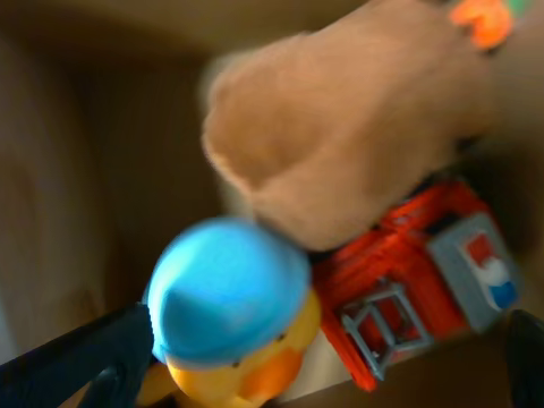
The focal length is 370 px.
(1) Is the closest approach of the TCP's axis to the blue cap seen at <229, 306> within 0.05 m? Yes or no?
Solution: yes
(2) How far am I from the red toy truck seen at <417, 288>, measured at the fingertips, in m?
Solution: About 0.049 m straight-line.
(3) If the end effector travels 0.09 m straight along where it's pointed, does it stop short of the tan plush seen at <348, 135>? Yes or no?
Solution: no
